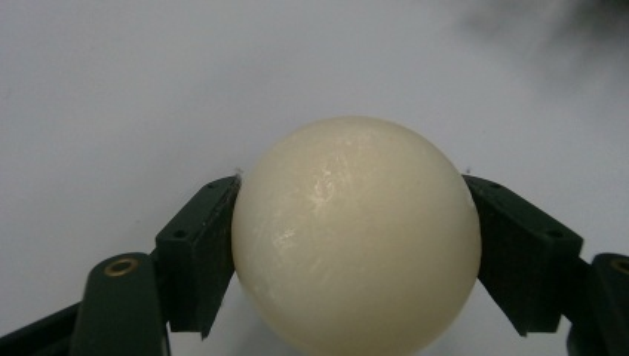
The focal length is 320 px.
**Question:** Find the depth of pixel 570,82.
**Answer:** Around 18.5 cm

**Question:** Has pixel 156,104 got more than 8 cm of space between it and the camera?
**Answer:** Yes

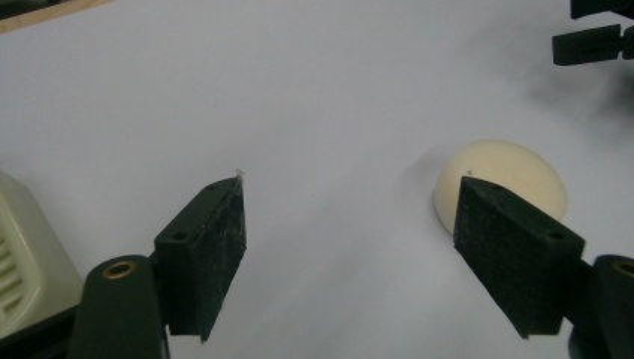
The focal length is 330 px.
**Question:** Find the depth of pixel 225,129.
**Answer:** Around 23.5 cm

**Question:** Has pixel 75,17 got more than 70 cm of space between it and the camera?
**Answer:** No

